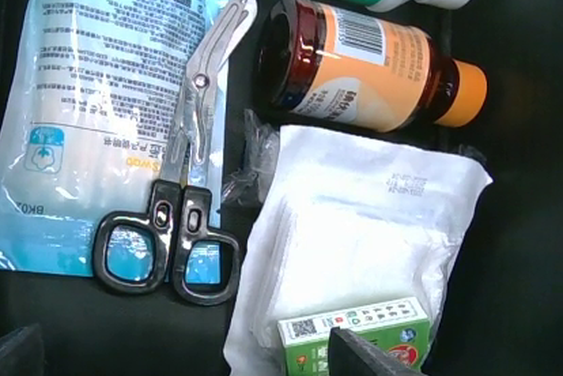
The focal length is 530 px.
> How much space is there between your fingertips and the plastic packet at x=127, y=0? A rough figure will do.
The gap is 13 centimetres.
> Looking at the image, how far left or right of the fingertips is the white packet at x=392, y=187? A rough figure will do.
It's 8 centimetres right.
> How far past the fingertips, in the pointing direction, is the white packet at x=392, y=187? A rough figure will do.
About 8 centimetres, forward only.
